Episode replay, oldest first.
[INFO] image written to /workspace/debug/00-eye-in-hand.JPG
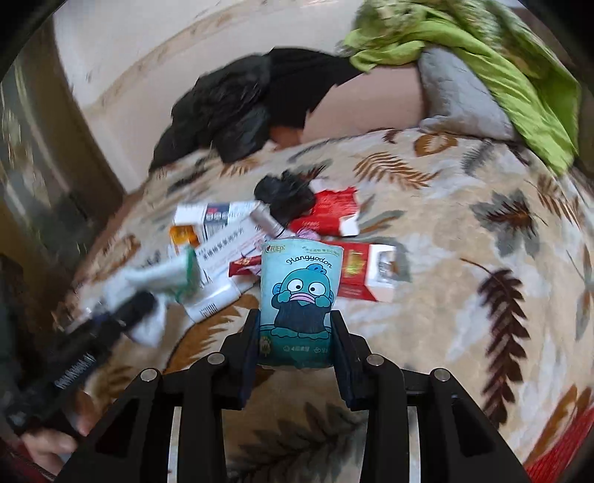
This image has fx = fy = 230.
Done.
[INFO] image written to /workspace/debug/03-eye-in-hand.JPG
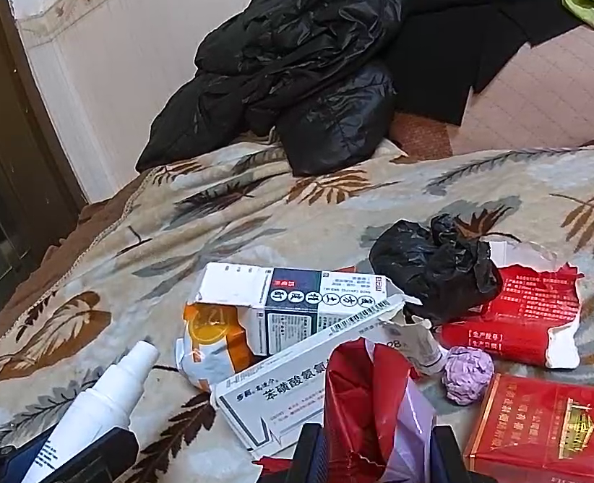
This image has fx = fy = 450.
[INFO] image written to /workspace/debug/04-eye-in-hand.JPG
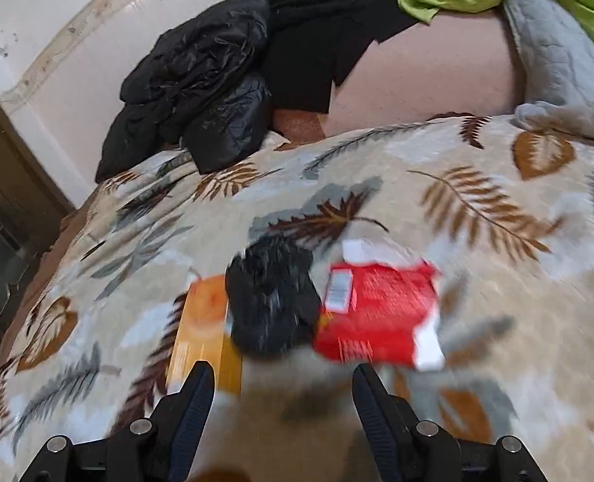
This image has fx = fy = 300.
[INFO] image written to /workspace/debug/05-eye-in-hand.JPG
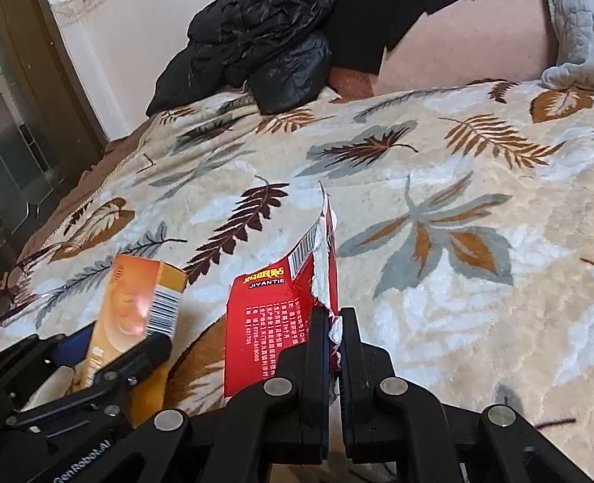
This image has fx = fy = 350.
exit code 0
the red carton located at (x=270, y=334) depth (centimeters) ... 14.5
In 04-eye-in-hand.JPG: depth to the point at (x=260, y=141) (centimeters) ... 49.1
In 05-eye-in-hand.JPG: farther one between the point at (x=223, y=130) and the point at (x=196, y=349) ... point at (x=223, y=130)
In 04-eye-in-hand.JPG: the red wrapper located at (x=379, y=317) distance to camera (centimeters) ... 18.7
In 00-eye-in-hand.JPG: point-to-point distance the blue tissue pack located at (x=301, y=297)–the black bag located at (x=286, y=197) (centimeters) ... 16.3
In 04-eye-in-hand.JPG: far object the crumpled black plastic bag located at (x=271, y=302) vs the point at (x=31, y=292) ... point at (x=31, y=292)
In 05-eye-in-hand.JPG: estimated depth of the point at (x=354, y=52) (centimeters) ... 59.8
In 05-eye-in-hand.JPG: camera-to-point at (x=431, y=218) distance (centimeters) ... 29.4
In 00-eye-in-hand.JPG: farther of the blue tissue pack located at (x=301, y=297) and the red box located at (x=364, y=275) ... red box
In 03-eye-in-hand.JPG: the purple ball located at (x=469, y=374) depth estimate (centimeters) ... 21.5
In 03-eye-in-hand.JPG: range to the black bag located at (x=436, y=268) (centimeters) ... 23.4
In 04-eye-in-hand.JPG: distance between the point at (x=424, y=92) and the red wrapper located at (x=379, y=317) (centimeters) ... 43.1
